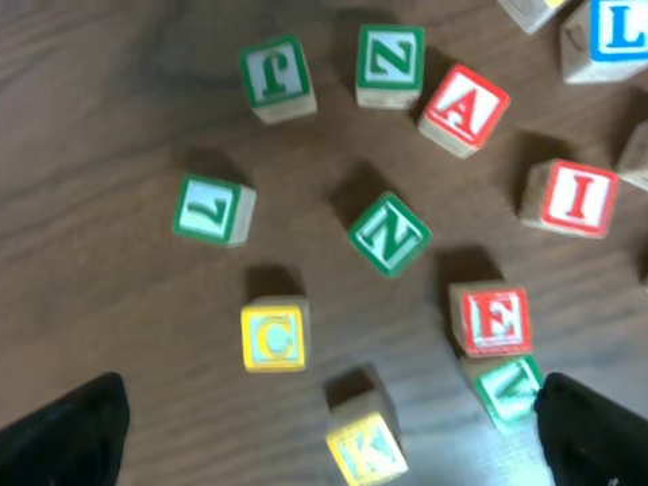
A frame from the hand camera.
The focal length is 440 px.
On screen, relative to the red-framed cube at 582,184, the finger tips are lower.
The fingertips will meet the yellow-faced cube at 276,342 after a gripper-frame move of 25 mm to the left, 63 mm down and 98 mm forward.
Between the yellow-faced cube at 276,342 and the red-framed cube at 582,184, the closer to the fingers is the yellow-faced cube.
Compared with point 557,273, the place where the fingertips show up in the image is lower.
